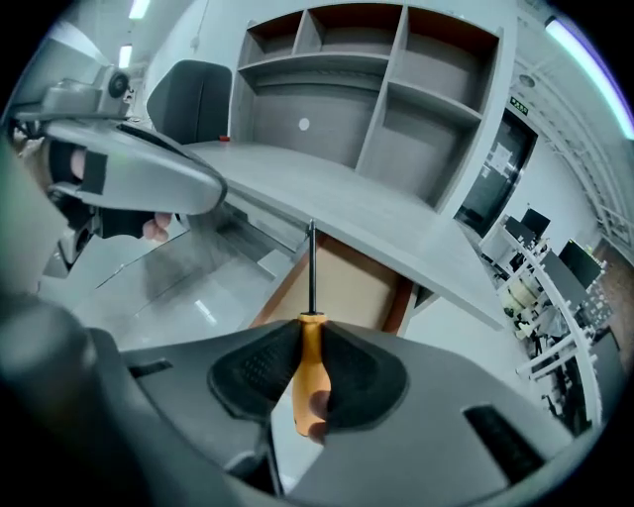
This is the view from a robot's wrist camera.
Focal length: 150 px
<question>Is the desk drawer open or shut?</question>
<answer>Open</answer>
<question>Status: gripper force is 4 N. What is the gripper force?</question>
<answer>The gripper force is 4 N.</answer>
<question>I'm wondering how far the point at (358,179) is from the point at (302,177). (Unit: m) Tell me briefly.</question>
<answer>About 0.171 m apart.</answer>
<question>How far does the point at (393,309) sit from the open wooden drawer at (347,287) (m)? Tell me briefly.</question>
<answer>I get 0.090 m.</answer>
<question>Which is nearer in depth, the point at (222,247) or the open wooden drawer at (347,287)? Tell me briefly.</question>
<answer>The open wooden drawer at (347,287) is nearer.</answer>
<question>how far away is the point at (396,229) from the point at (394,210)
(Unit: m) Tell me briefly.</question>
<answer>The distance is about 0.076 m.</answer>
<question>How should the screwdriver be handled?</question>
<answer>Grip the handle firmly, keeping the tip away from people.</answer>
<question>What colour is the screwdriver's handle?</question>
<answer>The screwdriver's handle is yellow-orange.</answer>
